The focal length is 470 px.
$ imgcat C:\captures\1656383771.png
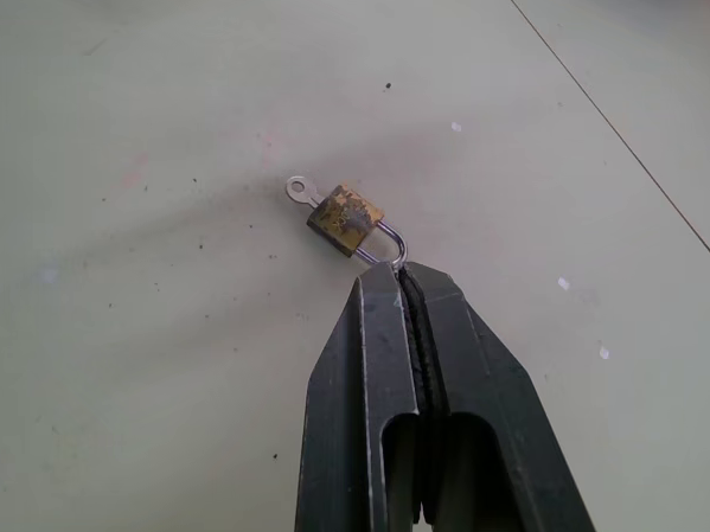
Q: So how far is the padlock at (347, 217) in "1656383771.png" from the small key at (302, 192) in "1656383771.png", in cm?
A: 2.1 centimetres
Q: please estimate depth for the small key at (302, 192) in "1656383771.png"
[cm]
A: 17.9 centimetres
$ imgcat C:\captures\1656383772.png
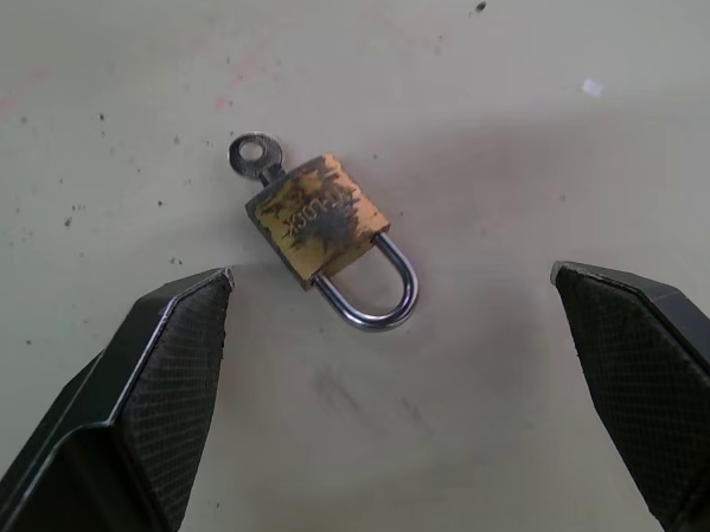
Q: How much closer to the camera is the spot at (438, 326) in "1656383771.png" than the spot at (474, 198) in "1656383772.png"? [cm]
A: 4.6 centimetres
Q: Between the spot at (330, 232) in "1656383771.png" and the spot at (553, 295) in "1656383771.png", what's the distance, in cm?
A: 9.1 centimetres
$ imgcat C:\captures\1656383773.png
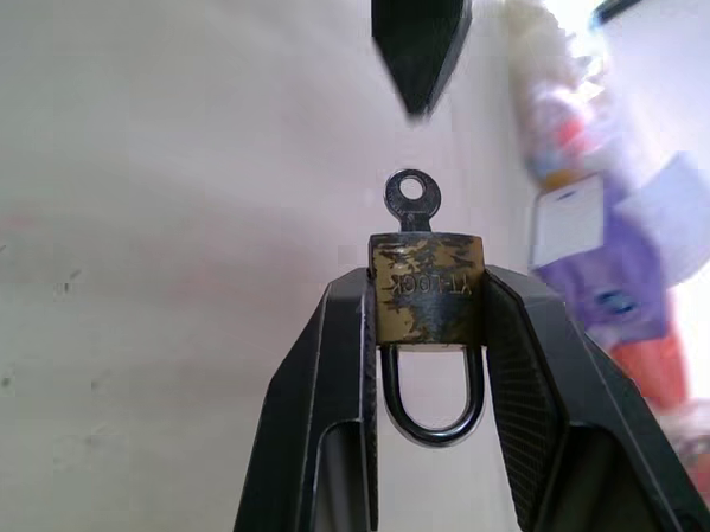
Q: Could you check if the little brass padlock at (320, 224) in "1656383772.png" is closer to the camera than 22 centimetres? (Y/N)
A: Y
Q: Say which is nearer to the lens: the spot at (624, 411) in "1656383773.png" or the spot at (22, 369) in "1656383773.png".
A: the spot at (624, 411) in "1656383773.png"
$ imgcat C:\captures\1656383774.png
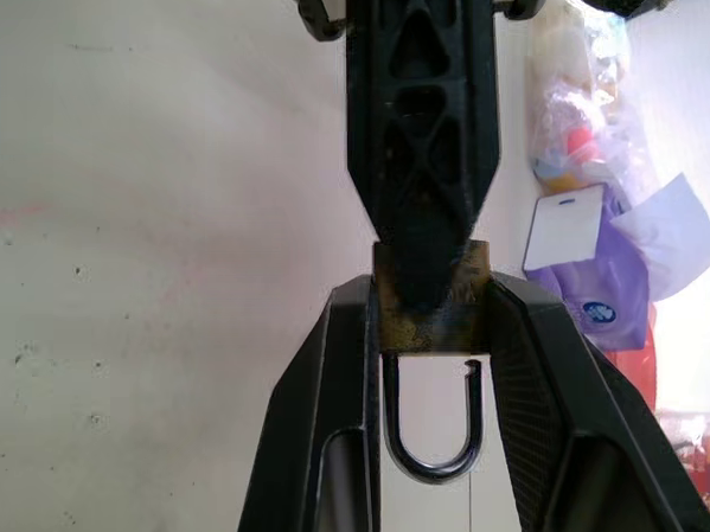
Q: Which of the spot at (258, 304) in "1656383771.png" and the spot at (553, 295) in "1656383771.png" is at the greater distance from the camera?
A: the spot at (553, 295) in "1656383771.png"
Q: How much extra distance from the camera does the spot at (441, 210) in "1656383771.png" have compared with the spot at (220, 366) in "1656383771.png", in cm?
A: 4.6 centimetres
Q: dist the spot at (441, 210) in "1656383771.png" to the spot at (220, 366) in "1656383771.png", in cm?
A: 10.1 centimetres
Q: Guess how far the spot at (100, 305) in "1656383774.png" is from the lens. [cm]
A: 13.2 centimetres
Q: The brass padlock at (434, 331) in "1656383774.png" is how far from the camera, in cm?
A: 8.9 centimetres
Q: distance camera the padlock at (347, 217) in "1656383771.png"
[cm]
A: 17.3 centimetres
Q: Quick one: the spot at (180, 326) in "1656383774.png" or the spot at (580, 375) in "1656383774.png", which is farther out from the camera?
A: the spot at (180, 326) in "1656383774.png"
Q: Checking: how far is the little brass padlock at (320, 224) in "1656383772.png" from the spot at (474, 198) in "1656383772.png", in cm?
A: 4.1 centimetres
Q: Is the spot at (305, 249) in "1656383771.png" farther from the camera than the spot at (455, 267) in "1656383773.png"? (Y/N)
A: Y
